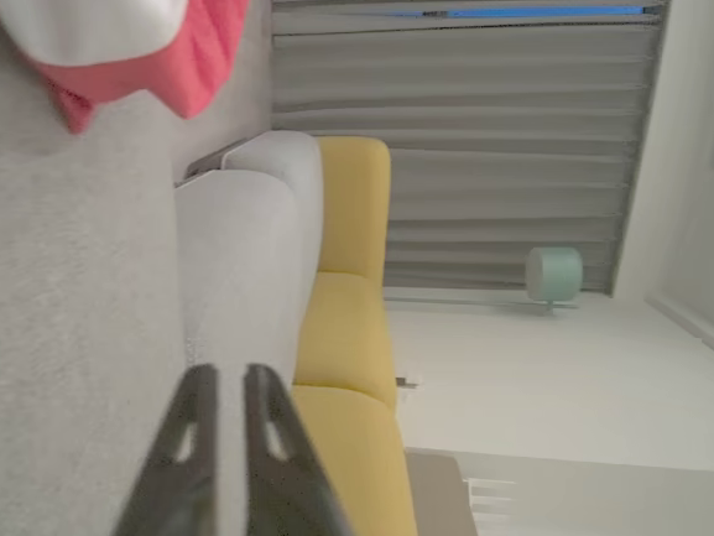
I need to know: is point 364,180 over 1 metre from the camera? Yes
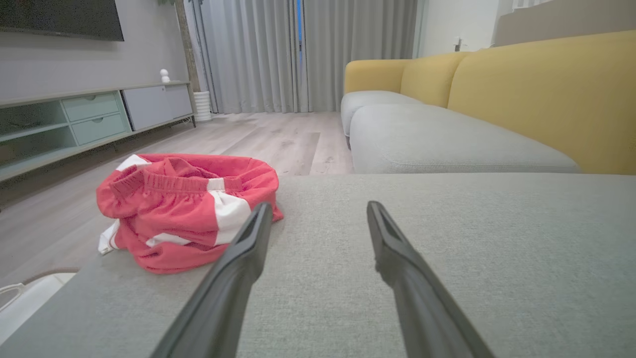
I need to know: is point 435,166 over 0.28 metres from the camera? Yes
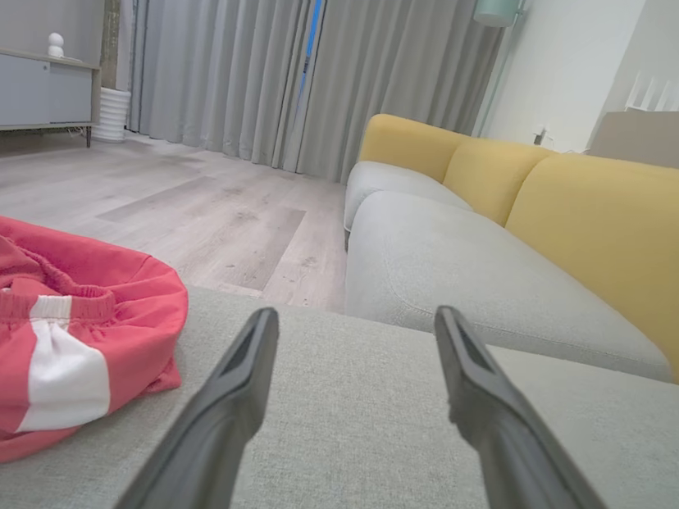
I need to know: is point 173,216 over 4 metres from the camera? No
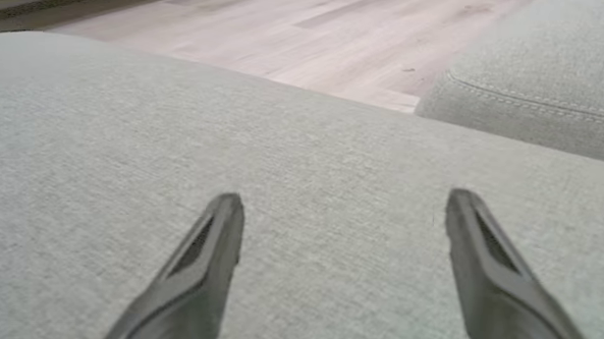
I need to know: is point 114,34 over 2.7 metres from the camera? No
